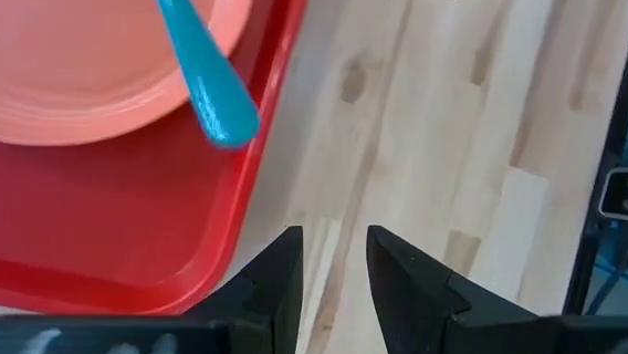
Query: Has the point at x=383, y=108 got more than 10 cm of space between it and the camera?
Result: Yes.
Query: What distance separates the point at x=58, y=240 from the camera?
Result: 23.8 cm.
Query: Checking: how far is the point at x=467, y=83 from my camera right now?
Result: 31.1 cm.
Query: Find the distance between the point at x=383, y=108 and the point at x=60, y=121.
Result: 22.8 cm.
